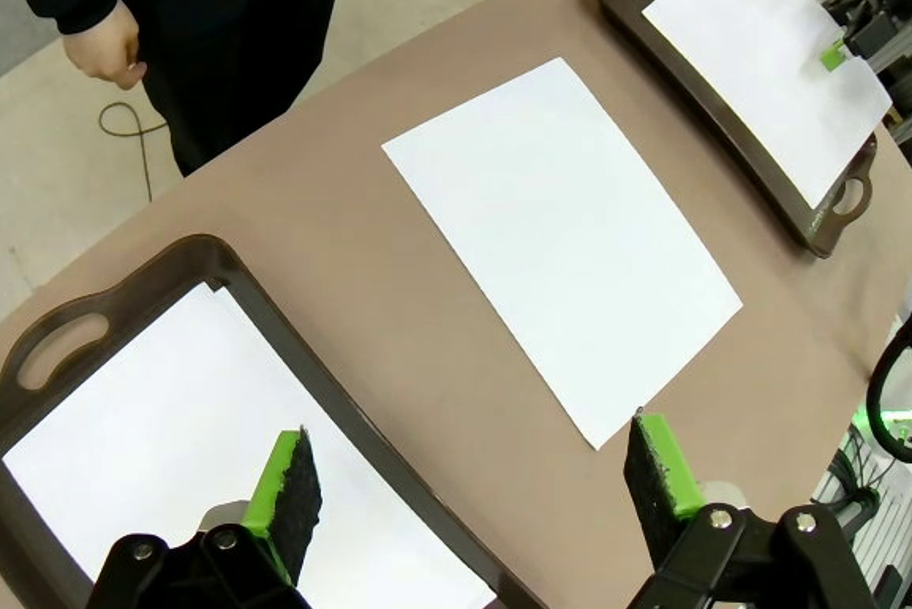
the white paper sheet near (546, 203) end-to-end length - 12 in.
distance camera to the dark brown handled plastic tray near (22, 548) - 11 in.
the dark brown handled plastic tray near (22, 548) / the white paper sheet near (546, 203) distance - 19 in.
